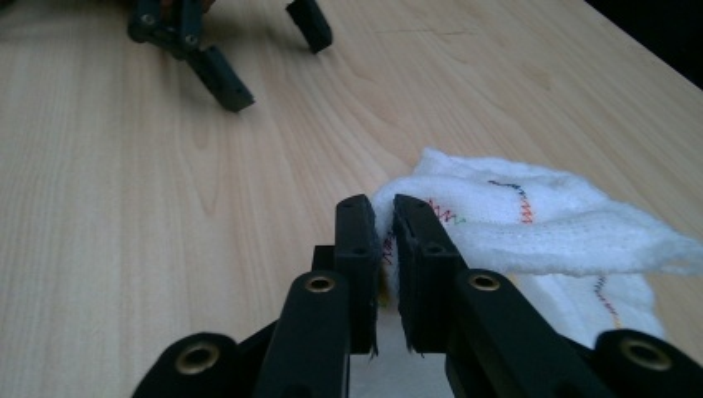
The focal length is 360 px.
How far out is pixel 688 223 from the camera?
24.6 centimetres

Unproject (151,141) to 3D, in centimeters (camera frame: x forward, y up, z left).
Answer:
(21.4, 3.4, 11.9)

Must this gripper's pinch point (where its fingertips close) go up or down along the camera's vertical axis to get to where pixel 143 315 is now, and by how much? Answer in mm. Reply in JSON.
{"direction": "down", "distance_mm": 45}

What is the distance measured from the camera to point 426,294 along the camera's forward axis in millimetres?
76

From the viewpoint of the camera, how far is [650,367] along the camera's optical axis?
0.050 m

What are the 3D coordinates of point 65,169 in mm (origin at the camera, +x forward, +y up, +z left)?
(193, 15, 154)

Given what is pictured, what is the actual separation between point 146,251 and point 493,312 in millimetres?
168

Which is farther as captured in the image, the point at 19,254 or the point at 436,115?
the point at 436,115

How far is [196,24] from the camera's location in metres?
0.205

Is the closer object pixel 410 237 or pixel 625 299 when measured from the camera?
pixel 410 237

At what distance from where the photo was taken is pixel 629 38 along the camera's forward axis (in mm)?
408

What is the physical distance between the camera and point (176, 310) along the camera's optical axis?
16.0 centimetres

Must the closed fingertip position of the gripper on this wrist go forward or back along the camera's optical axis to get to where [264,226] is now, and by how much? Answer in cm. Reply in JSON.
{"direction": "forward", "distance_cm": 8.0}

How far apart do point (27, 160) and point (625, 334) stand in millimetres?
260

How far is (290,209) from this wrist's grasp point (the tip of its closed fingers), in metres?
0.099

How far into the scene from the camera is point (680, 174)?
0.276 m

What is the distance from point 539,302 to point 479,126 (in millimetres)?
143

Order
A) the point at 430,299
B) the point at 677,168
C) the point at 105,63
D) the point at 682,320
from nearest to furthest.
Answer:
the point at 430,299 < the point at 682,320 < the point at 105,63 < the point at 677,168

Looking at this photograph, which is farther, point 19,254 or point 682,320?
point 682,320

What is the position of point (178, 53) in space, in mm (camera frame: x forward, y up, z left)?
(207, 84, 100)

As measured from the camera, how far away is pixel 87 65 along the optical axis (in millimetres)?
243

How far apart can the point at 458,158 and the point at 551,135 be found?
97 mm

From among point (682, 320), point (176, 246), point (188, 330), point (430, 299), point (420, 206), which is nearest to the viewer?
point (430, 299)

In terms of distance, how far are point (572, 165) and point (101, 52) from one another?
13.71 inches

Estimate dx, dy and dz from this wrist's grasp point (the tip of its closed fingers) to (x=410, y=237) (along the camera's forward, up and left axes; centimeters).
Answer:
(-2.8, -0.3, -0.5)

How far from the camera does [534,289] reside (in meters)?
0.178

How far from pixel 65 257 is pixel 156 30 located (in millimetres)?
127
